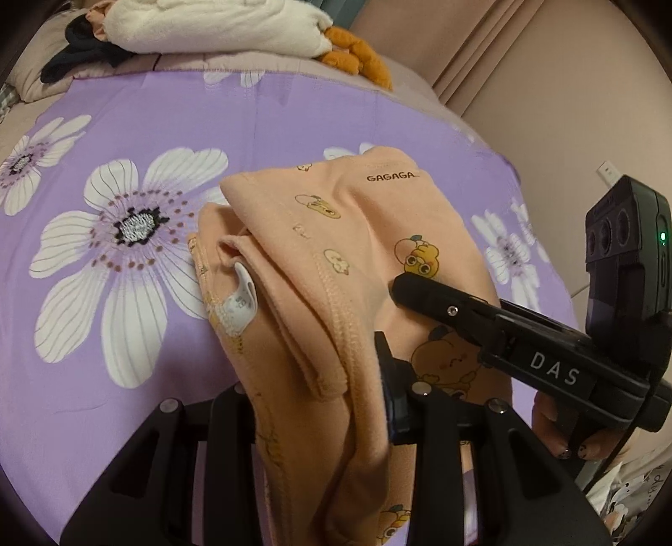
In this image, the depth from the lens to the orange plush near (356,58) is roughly 52.4 centimetres.
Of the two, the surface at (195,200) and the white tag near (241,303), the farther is the surface at (195,200).
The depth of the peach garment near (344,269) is 9.7 centimetres.
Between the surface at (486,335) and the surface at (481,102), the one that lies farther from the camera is the surface at (481,102).
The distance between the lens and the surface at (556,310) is 43.5 centimetres.
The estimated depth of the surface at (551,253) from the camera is 88.3 centimetres.
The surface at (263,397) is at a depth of 7.1 centimetres.
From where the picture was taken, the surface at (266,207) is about 10.0 centimetres away.
